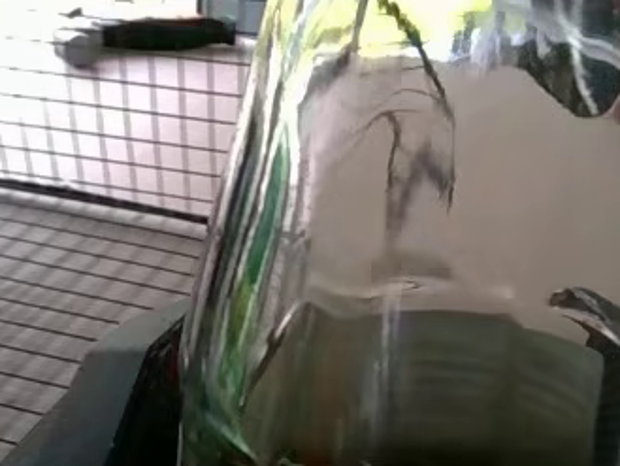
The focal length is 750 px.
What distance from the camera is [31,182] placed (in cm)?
37.0

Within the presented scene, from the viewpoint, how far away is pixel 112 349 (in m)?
0.076

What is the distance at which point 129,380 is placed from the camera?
0.232 feet

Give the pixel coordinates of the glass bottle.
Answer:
(472, 287)

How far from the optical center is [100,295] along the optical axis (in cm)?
28.4

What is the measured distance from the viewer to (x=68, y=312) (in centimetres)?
27.1
